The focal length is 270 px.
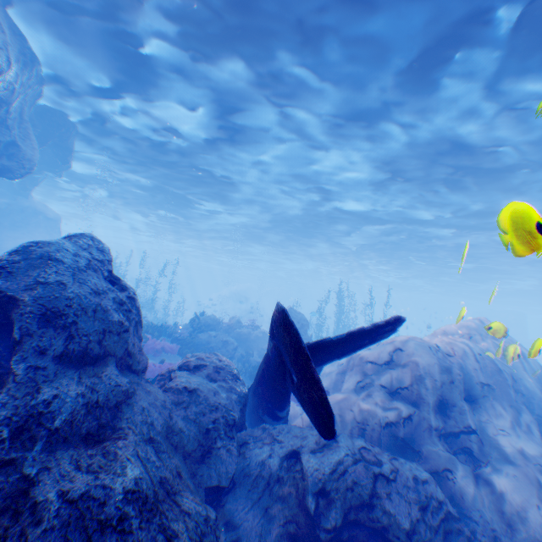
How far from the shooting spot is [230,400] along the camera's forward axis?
251 inches

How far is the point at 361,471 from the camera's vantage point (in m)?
5.20

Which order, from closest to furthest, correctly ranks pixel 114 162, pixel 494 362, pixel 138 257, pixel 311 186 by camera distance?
pixel 494 362 → pixel 311 186 → pixel 114 162 → pixel 138 257

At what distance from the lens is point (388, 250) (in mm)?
29172

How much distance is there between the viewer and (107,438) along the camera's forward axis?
11.5 feet

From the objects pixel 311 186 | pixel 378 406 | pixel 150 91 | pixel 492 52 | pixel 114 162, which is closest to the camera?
pixel 378 406

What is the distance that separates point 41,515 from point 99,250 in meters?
4.66

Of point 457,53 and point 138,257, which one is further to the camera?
point 138,257

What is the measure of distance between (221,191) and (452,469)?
20.2m

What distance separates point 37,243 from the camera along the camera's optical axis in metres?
4.88

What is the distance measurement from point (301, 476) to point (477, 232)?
2289 cm

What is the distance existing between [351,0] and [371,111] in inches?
164

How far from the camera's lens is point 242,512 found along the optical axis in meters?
4.99

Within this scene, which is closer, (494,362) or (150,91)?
(494,362)

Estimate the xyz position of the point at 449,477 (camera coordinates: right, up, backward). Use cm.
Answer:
(407, -471, -618)

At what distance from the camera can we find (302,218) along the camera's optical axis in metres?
23.9

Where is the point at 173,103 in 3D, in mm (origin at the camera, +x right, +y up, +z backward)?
(-4478, 7657, -12406)

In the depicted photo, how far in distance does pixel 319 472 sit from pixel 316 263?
38.2m

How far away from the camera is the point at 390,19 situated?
7629mm

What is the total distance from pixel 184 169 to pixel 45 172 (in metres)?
10.1

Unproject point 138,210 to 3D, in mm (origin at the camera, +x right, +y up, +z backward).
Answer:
(-14641, 6689, -29938)

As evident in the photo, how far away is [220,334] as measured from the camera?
16.6 metres
